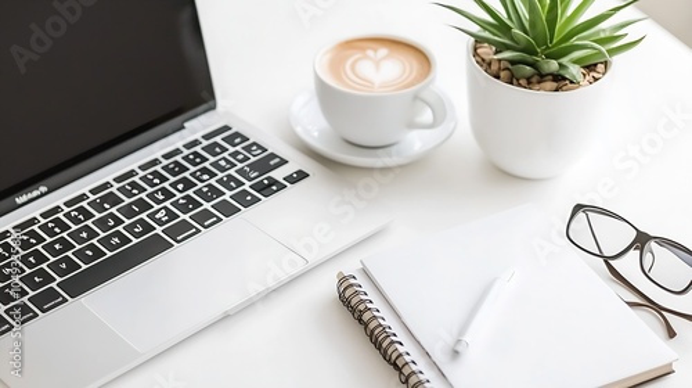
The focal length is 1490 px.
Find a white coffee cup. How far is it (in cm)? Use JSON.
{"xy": [377, 89], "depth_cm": 133.3}
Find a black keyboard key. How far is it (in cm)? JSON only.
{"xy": [114, 265], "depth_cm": 122.7}
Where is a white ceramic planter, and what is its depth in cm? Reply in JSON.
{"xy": [532, 122], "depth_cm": 128.1}
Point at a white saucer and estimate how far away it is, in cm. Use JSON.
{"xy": [357, 154], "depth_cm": 134.7}
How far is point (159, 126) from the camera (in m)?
1.350
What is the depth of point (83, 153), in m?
1.308
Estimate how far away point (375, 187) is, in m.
1.328
